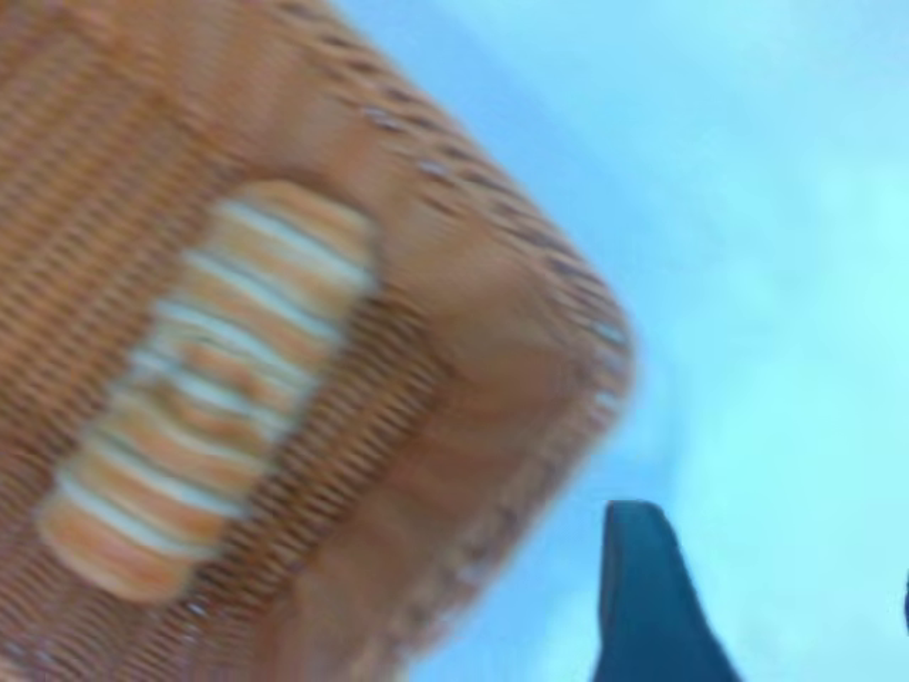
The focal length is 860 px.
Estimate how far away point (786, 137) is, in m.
0.379
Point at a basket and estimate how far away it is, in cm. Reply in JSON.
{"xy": [485, 370], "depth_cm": 32.0}
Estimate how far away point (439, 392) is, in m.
0.344
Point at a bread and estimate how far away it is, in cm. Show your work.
Position in the image: (222, 377)
Endpoints: (94, 585), (326, 199)
Apparent size = √((326 - 94)² + (585 - 199)²) = 450 px
True size ≈ 14.8 cm
Distance from the camera = focal length × true size / apparent size = 860 × 14.8 / 450 = 28.3 cm
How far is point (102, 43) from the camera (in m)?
0.321
